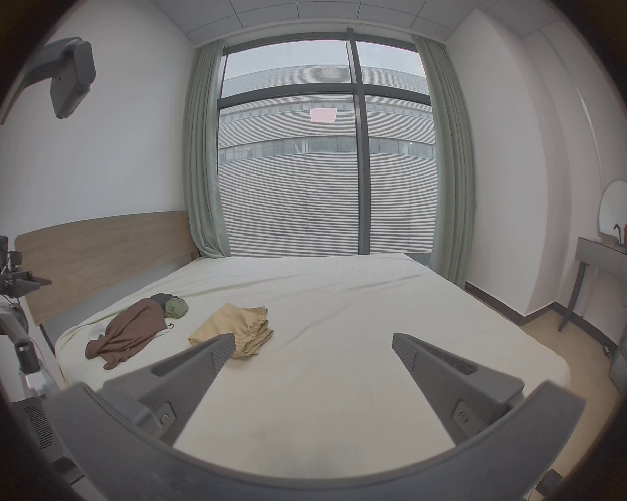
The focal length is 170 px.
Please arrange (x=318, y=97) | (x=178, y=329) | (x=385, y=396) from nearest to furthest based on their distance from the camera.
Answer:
(x=385, y=396) < (x=178, y=329) < (x=318, y=97)

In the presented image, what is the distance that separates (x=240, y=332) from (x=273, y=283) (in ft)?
1.462

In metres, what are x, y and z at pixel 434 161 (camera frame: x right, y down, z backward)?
(1.186, -0.874, -1.295)

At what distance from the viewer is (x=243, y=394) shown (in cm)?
30.6

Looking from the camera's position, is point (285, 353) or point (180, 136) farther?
point (180, 136)

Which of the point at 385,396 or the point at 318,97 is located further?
the point at 318,97

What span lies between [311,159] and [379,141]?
2.150ft

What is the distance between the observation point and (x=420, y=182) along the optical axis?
4.423 feet

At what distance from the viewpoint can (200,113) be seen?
112.4cm

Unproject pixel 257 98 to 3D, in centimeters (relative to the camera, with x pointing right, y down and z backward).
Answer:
(-54.8, -151.7, -127.4)

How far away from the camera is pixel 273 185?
1.487 meters

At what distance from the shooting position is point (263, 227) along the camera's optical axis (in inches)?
61.72

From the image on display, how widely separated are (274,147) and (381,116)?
3.466 ft

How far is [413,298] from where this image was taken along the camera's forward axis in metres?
0.692

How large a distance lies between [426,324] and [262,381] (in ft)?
1.830

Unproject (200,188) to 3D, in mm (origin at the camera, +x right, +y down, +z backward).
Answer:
(-1000, -567, -1290)

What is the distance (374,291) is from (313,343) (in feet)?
1.438

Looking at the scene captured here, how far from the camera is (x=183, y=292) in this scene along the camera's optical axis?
2.577 feet

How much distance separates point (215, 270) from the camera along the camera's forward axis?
1151mm

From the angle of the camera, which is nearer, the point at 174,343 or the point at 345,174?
the point at 174,343

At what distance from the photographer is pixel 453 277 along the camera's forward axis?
53.42 inches

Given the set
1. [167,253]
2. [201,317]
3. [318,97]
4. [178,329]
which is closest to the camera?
[178,329]

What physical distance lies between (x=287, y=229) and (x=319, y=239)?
31.9 centimetres
